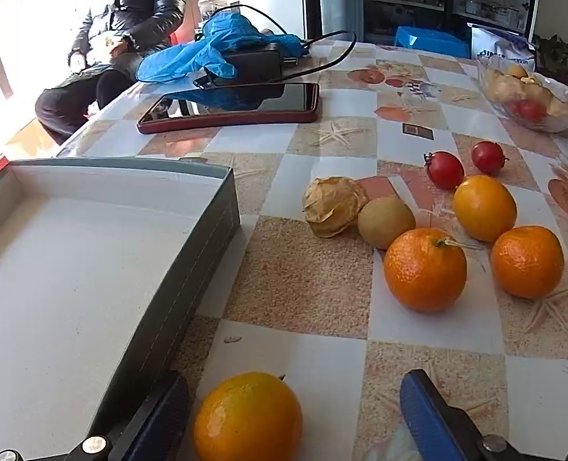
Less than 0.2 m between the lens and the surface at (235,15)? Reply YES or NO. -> NO
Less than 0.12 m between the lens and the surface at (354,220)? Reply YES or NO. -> NO
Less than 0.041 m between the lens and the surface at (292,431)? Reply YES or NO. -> NO
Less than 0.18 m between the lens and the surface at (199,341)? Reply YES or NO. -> YES
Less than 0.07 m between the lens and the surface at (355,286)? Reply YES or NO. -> NO
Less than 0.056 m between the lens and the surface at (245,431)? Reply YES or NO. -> NO
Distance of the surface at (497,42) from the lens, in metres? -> 1.158 m
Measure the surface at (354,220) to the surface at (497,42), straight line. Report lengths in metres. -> 1.639 m
